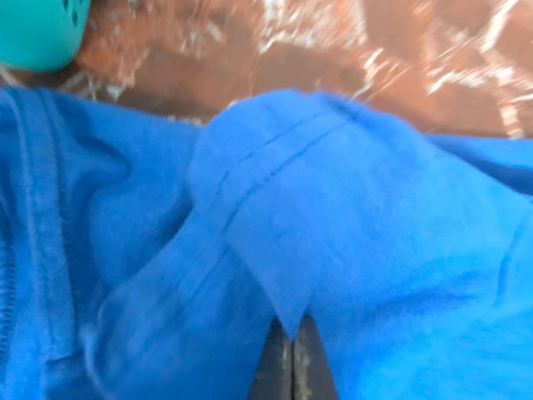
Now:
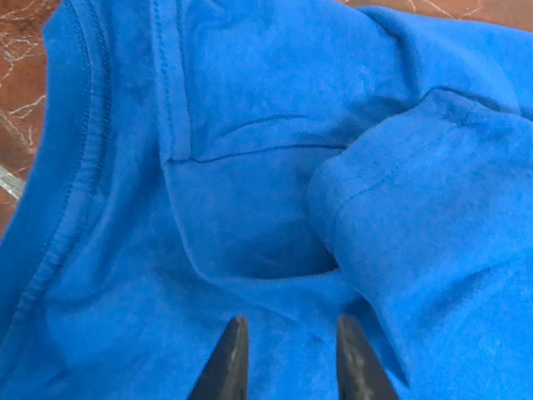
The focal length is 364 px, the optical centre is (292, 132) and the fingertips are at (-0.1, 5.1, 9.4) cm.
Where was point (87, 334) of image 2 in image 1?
out of view
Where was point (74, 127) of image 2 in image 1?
out of view
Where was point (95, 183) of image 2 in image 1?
out of view
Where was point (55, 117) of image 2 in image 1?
out of view
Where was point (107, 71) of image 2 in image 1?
[8, 238]
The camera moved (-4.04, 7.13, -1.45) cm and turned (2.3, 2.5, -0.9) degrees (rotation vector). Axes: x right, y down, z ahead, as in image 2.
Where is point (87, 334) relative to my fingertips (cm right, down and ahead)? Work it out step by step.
Same point in image 1: out of view, so can't triangulate
Depth ≈ 13.6 cm
Right of the camera ≈ -7.7 cm
Down from the camera ≈ 7.1 cm
From the fingertips = (right, down, depth) − fingertips = (-7.7, 7.1, 13.6) − (-0.1, 5.1, 9.4) = (-7.6, 2.0, 4.2) cm
Between the fingers? no
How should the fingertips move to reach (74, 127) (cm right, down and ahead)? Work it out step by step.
Same point in image 1: out of view, so can't triangulate
Depth ≈ 14.8 cm
Right of the camera = (x − centre x) × depth ÷ focal length = (74 − 292) × 14.8 ÷ 364 = -8.9 cm
Down from the camera = (y − centre y) × depth ÷ focal length = (127 − 132) × 14.8 ÷ 364 = -0.2 cm
From the fingertips = (right, down, depth) − fingertips = (-8.9, -0.2, 14.8) − (-0.1, 5.1, 9.4) = (-8.8, -5.3, 5.4) cm
Between the fingers? no
